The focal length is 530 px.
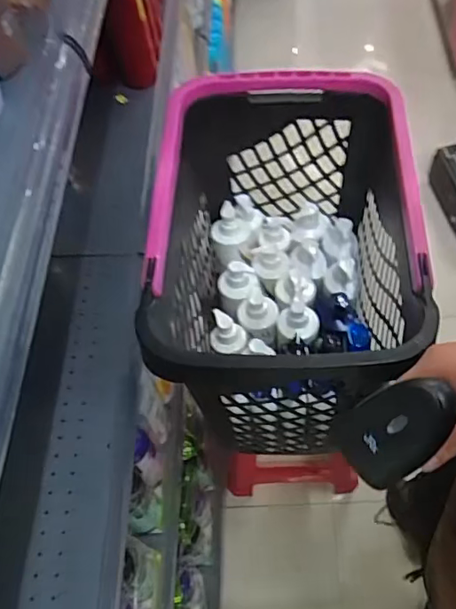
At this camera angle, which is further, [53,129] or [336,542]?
[336,542]

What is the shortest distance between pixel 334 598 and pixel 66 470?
895 mm

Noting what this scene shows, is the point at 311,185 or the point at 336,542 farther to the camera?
the point at 336,542

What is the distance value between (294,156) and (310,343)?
36.5 cm

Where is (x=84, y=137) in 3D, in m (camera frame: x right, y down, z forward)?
(-0.266, -0.306, 1.116)

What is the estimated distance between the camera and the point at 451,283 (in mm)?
1721

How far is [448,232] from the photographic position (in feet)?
6.106

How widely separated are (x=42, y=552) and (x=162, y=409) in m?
0.429

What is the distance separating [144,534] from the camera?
918mm

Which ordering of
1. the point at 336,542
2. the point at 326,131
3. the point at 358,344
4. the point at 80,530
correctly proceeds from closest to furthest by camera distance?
the point at 80,530, the point at 358,344, the point at 326,131, the point at 336,542

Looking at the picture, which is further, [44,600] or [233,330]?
[233,330]

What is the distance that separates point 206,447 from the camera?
1355mm

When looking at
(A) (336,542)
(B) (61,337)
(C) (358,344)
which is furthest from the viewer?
(A) (336,542)

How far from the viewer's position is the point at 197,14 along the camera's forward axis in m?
1.911

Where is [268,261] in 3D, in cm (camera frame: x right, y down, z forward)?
(8.2, -7.2, 103.4)

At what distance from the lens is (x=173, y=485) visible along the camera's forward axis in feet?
3.431

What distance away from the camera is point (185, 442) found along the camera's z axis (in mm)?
1086

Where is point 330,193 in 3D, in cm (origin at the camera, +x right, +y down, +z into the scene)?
(21.2, -21.1, 110.2)

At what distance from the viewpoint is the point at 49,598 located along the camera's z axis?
59.5 cm

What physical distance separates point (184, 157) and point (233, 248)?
188 millimetres

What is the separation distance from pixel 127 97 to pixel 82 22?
0.648 feet

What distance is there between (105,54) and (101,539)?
81.0 cm

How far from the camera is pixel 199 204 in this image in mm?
1102
